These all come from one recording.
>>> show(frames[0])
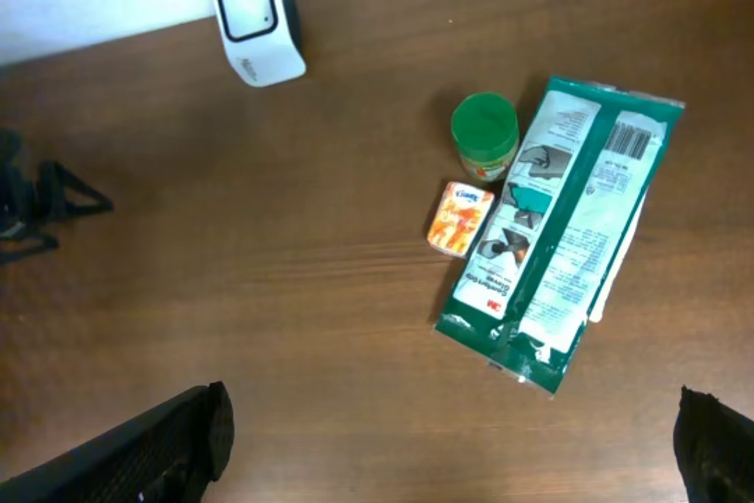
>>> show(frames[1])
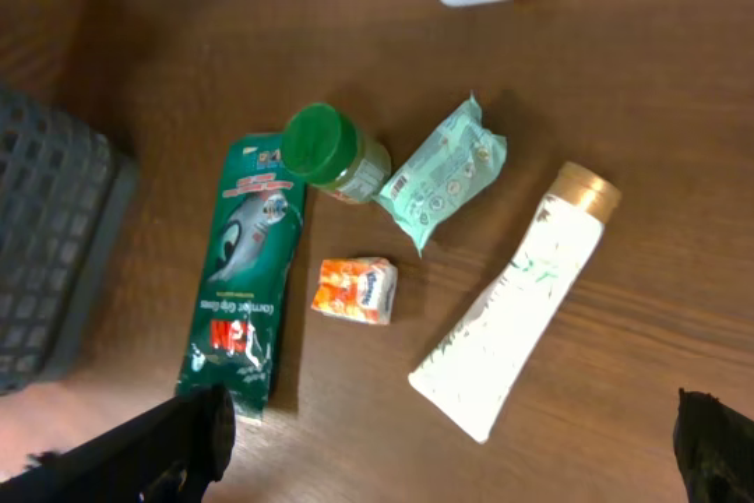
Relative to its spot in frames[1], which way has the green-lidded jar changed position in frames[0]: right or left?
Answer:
right
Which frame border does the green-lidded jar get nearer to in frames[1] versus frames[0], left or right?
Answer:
left
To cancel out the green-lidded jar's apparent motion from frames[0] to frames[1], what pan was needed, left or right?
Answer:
left
